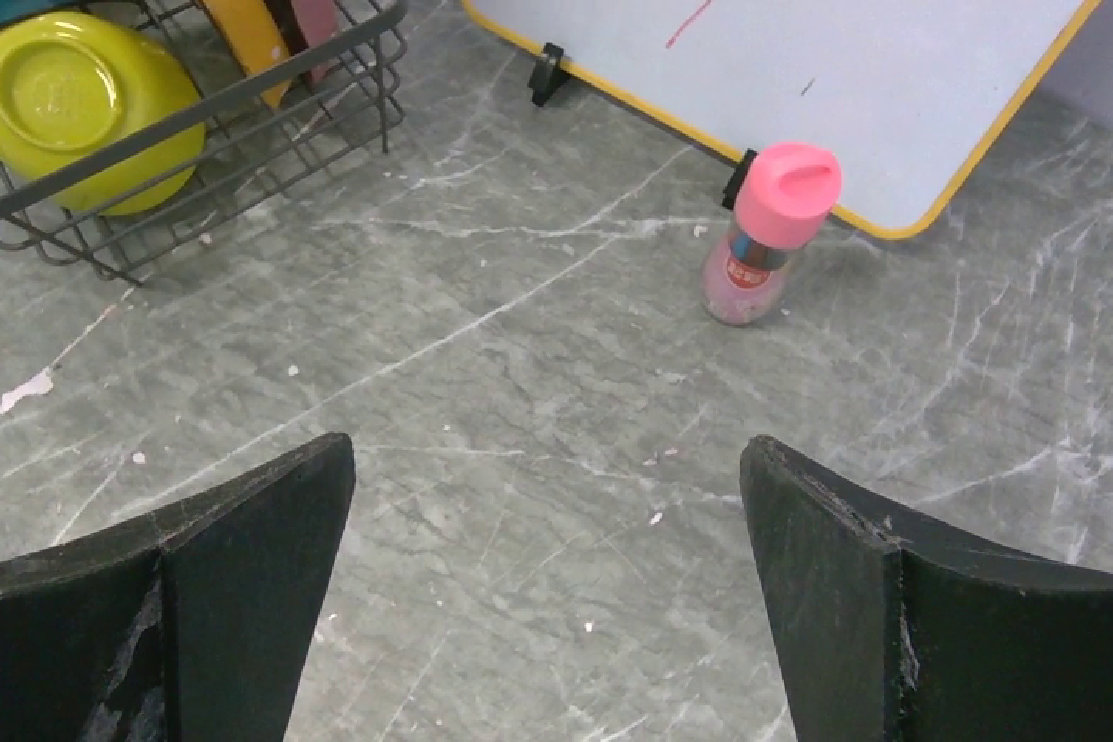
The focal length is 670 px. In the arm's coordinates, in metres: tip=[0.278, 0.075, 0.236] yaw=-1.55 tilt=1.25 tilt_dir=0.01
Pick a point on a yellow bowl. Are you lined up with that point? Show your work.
Yellow bowl: pixel (74, 81)
Spot straight below the gripper: (549, 558)
Gap right in the picture ≈ -0.255 m
Gap up in the picture ≈ 0.230 m
Picture right, in the arm's axes = (cos(yaw), sin(yaw)) = (cos(-1.55), sin(-1.55)) = (0.021, -1.000)
Picture up, in the arm's axes = (-sin(yaw), cos(yaw)) = (1.000, 0.021)
Move = gap right × picture right + gap up × picture up = -0.255 × (0.021, -1.000) + 0.230 × (1.000, 0.021) = (0.225, 0.260) m
New position = tip + move = (0.278, 0.075) + (0.225, 0.260) = (0.503, 0.335) m
Distance to move = √(0.225² + 0.260²) = 0.344 m
Lined up (within 0.02 m)? 0.344 ≥ 0.02, so no
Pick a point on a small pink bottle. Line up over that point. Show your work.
Small pink bottle: pixel (789, 194)
Spot straight below the gripper: (549, 558)
Gap right in the picture ≈ 0.105 m
Gap up in the picture ≈ 0.146 m
Picture right, in the arm's axes = (cos(yaw), sin(yaw)) = (cos(-1.55), sin(-1.55)) = (0.021, -1.000)
Picture up, in the arm's axes = (-sin(yaw), cos(yaw)) = (1.000, 0.021)
Move = gap right × picture right + gap up × picture up = 0.105 × (0.021, -1.000) + 0.146 × (1.000, 0.021) = (0.148, -0.102) m
New position = tip + move = (0.278, 0.075) + (0.148, -0.102) = (0.426, -0.027) m
Distance to move = √(0.148² + (-0.102)²) = 0.180 m
Lined up before moving (within 0.02 m)? 0.180 ≥ 0.02, so no
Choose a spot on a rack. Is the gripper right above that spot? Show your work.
Rack: pixel (348, 115)
Spot straight below the gripper: (549, 558)
Gap right in the picture ≈ -0.137 m
Gap up in the picture ≈ 0.277 m
Picture right, in the arm's axes = (cos(yaw), sin(yaw)) = (cos(-1.55), sin(-1.55)) = (0.021, -1.000)
Picture up, in the arm's axes = (-sin(yaw), cos(yaw)) = (1.000, 0.021)
Move = gap right × picture right + gap up × picture up = -0.137 × (0.021, -1.000) + 0.277 × (1.000, 0.021) = (0.274, 0.143) m
New position = tip + move = (0.278, 0.075) + (0.274, 0.143) = (0.552, 0.218) m
Distance to move = √(0.274² + 0.143²) = 0.309 m
Lined up (within 0.02 m)? 0.309 ≥ 0.02, so no
